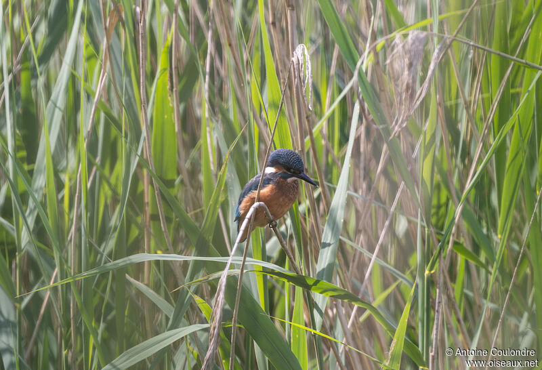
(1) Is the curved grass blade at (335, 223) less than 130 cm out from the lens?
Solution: yes
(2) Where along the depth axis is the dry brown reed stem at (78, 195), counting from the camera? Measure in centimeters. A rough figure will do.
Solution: Maybe 97 cm.
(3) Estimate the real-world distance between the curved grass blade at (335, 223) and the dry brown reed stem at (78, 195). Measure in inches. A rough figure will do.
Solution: 13 in
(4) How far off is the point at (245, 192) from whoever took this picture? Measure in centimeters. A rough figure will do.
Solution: It's roughly 102 cm from the lens.
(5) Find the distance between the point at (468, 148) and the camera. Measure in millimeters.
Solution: The camera is 1073 mm from the point at (468, 148).
